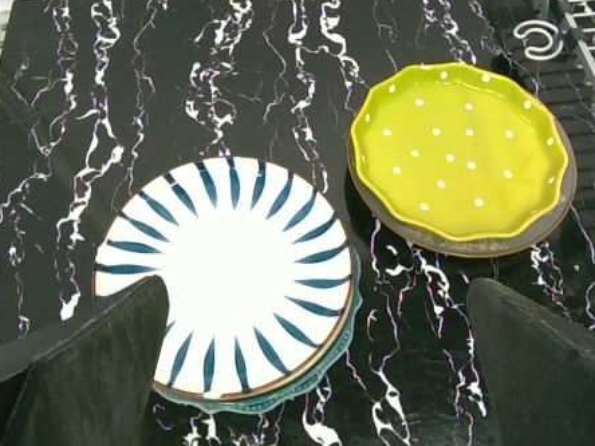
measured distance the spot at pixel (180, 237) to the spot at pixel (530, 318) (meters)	0.360
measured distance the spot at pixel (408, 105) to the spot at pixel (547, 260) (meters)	0.195
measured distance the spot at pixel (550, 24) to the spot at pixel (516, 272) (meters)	0.248
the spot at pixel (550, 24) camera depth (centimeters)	49.5
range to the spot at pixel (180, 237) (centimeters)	43.7
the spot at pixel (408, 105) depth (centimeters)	50.1
